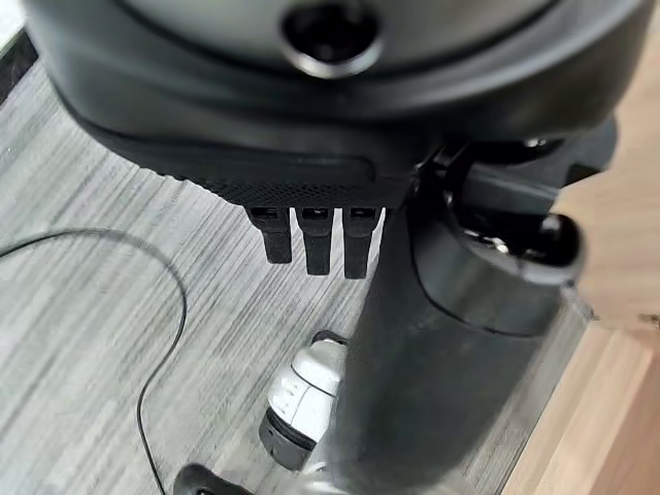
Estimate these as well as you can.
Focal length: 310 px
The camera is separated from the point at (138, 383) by twenty-two inches.
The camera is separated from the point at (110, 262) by twenty-one inches.
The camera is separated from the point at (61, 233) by twenty-one inches.
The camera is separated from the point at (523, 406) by twenty-six inches.
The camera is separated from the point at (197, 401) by twenty-two inches.
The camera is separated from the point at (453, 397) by three inches.
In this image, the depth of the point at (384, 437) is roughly four inches.
